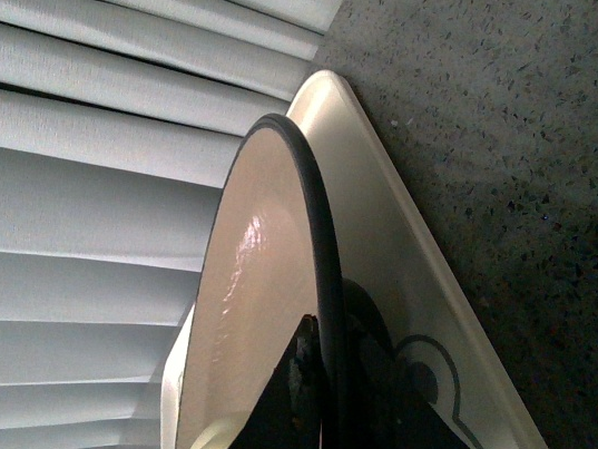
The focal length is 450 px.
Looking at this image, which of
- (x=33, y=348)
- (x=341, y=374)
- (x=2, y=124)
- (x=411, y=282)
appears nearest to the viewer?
(x=341, y=374)

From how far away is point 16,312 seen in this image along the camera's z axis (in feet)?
1.358

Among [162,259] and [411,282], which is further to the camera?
[162,259]

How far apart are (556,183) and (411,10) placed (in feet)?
0.366

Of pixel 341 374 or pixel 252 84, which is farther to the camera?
pixel 252 84

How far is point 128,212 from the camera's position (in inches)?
14.34

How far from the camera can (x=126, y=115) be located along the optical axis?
28.7cm

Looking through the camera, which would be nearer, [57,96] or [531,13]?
[531,13]

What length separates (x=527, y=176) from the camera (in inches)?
5.21

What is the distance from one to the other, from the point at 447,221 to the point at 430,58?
6.9 centimetres

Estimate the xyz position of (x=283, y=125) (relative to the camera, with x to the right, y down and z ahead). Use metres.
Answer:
(-0.005, -0.030, 0.136)

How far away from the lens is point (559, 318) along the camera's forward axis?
11.7 centimetres

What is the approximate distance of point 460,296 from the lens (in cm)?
13.7

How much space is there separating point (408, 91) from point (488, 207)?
0.230 ft

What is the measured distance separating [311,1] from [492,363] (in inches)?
8.50

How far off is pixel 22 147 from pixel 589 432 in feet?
1.058

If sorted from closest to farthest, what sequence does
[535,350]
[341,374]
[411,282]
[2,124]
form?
1. [341,374]
2. [535,350]
3. [411,282]
4. [2,124]

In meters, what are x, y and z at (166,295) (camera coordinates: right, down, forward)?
(-0.144, 0.077, 0.474)

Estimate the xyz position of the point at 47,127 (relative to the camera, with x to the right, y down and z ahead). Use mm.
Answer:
(-160, -62, 275)

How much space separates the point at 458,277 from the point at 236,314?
0.126 metres

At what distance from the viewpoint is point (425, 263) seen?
0.503 ft

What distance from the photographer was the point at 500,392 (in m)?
0.118

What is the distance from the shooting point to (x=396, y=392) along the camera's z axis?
7.3 cm
